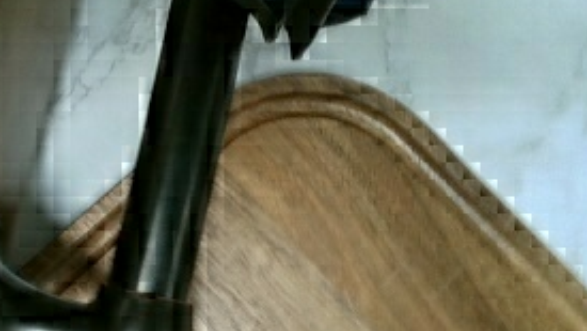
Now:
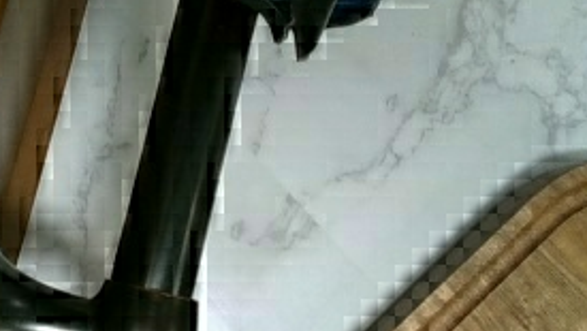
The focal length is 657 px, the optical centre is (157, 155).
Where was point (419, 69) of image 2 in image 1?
[112, 0]
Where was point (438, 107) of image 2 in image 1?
[130, 38]
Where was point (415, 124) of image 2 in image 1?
[104, 56]
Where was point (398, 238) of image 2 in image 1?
[79, 167]
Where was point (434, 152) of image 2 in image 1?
[123, 82]
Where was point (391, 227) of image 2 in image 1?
[73, 157]
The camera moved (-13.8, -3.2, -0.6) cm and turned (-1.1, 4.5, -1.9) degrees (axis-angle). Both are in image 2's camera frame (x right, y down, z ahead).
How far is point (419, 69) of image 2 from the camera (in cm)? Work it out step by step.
In image 1: (112, 0)
Lens distortion: small
With the camera's turn undone = (112, 0) rotated by (1.1, -4.5, 1.9) degrees = (65, -17)
Parallax in x = 65 - 419 = -354 px
Pixels from centre = 65 - 157 = -92 px
Depth = (focal length * move right - pixels from centre * move ahead) / parallax = (657 * (-13.8) - (-92) * (-0.6)) / (-354) = (-9066.6 - 55.2) / (-354) = -9121.8 / (-354) = 25.8 cm
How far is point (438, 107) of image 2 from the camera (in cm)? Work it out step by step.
In image 1: (130, 38)
Lens distortion: small
With the camera's turn undone = (130, 38) rotated by (1.1, -4.5, 1.9) degrees = (82, 22)
Parallax in x = 82 - 438 = -356 px
Pixels from centre = 82 - 157 = -75 px
Depth = (focal length * move right - pixels from centre * move ahead) / parallax = (657 * (-13.8) - (-75) * (-0.6)) / (-356) = (-9066.6 - 45) / (-356) = -9111.6 / (-356) = 25.6 cm
